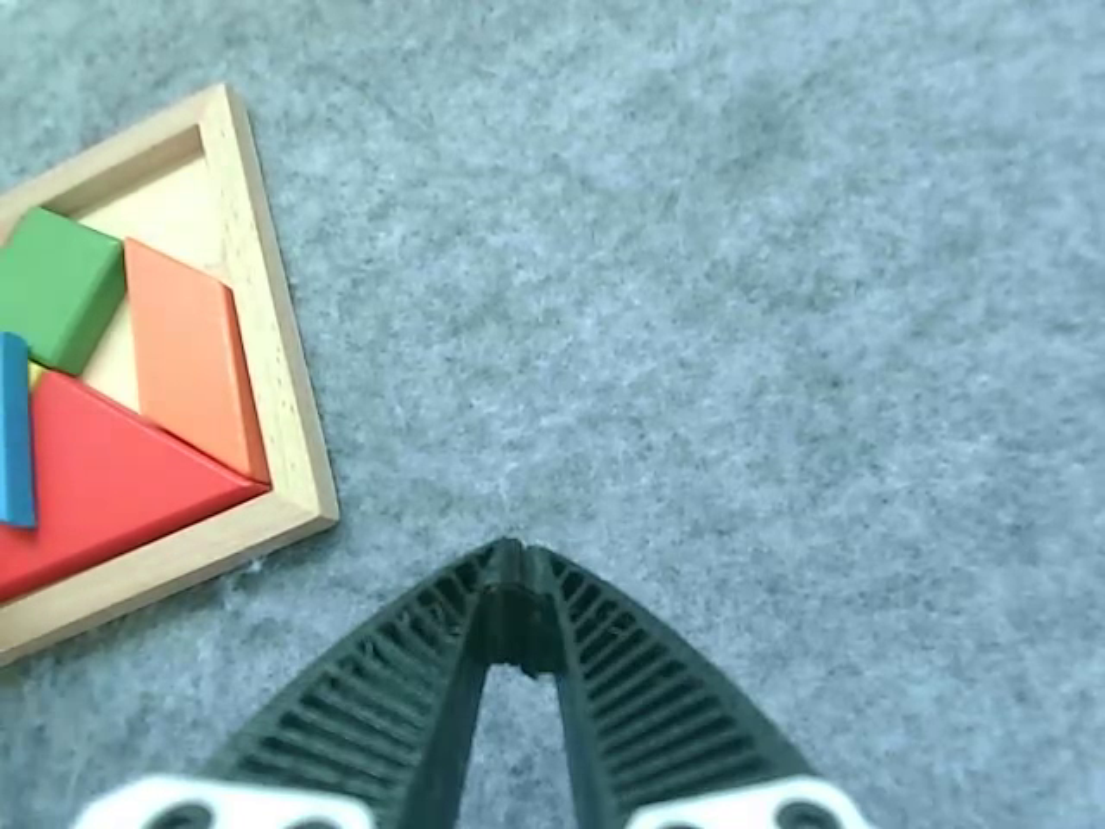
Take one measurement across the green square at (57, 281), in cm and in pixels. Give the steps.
Physical span ≈ 3.3 cm
Endpoints: (30, 347), (82, 225)
Span in pixels = √((82 − 30)² + (347 − 225)²) = 133 px
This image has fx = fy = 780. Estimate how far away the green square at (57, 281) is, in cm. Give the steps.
Depth = focal length × physical span ÷ span in pixels = 780 × 3.3 ÷ 133 = 19.4 cm
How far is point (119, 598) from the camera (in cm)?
16.5
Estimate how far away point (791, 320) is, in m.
0.153
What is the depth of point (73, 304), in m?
0.189
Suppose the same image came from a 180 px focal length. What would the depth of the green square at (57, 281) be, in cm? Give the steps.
Depth = focal length × physical span ÷ span in pixels = 180 × 3.3 ÷ 133 = 4.5 cm
